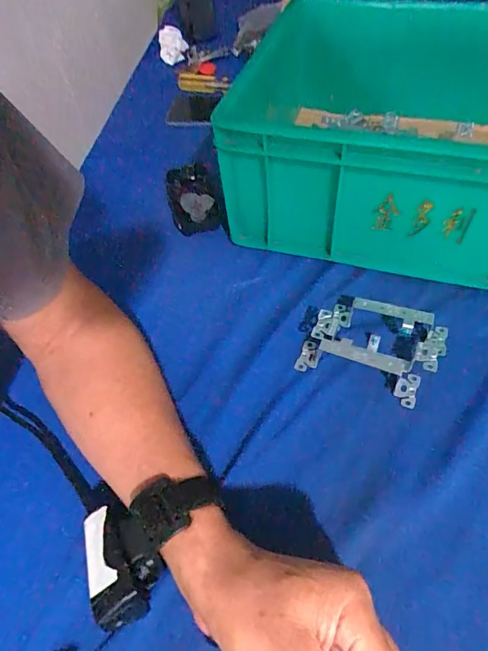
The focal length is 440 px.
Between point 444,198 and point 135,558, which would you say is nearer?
point 135,558

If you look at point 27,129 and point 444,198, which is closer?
point 27,129

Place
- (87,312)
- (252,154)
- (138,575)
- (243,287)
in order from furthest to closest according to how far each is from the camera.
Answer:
1. (243,287)
2. (252,154)
3. (87,312)
4. (138,575)

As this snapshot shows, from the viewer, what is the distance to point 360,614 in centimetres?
22.6

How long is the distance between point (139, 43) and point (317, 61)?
2.012ft

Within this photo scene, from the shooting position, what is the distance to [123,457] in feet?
1.006

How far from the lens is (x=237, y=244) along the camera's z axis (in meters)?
0.512

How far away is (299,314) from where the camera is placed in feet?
1.452

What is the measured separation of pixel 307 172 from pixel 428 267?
156mm

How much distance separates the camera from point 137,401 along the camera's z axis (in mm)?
325

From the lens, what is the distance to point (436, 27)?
0.529 metres

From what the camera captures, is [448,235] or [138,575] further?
[448,235]

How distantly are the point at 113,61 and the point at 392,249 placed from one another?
38.26 inches

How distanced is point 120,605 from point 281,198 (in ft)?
1.186

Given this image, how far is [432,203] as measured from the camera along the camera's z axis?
38.5 centimetres

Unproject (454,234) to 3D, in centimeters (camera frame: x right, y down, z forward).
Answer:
(19.3, -8.4, 40.5)

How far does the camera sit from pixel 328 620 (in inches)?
8.87

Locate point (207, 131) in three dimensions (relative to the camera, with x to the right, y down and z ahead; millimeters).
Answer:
(-53, -282, 640)

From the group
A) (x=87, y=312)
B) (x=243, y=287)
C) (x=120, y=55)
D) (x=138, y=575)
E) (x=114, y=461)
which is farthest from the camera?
(x=120, y=55)

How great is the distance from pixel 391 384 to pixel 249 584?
213 mm

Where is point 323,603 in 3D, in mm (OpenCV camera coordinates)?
(41, 143, 228)

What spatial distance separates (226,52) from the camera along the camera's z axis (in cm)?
81.4

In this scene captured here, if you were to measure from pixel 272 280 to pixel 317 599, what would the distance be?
0.309 metres
